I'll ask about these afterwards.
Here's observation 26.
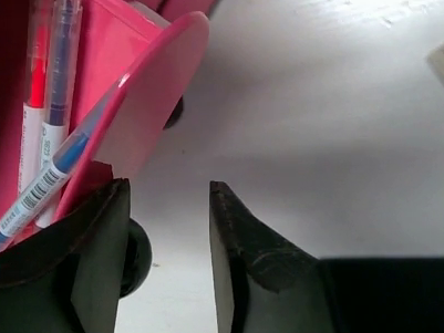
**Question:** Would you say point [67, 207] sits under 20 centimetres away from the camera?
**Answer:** Yes

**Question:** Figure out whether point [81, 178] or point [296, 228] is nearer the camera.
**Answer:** point [81, 178]

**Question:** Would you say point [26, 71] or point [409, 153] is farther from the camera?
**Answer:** point [409, 153]

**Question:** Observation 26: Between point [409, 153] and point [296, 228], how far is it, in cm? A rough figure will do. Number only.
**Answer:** 8

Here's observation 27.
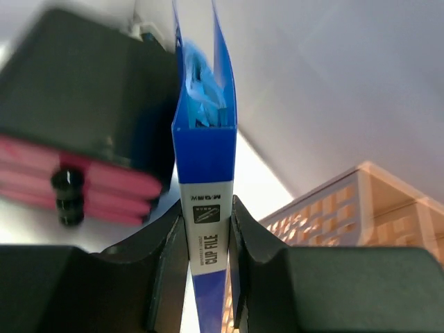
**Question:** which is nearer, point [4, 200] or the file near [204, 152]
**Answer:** file near [204, 152]

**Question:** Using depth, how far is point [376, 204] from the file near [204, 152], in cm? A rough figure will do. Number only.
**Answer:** 27

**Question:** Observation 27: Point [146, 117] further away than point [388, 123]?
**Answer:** No

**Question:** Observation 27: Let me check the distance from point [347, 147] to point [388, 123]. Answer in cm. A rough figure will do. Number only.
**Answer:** 7

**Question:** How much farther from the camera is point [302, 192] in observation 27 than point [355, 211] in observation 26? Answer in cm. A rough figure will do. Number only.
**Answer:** 32

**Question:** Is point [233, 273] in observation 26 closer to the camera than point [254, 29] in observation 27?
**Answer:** Yes

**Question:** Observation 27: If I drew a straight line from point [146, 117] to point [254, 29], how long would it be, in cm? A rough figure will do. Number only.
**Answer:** 29

